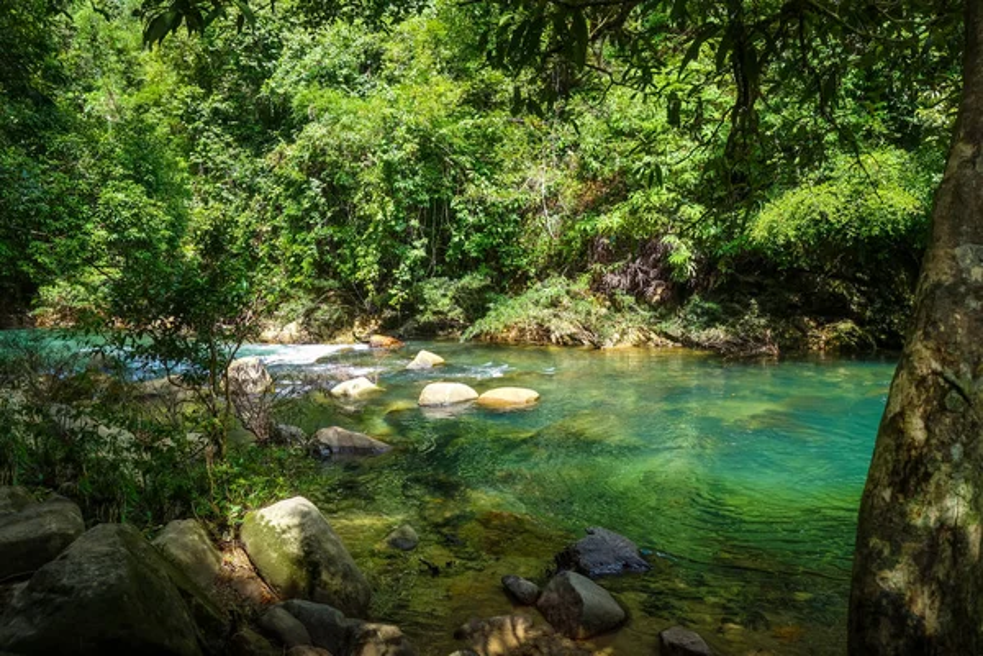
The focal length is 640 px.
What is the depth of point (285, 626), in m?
3.217
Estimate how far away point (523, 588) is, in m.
4.053
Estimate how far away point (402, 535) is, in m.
4.887
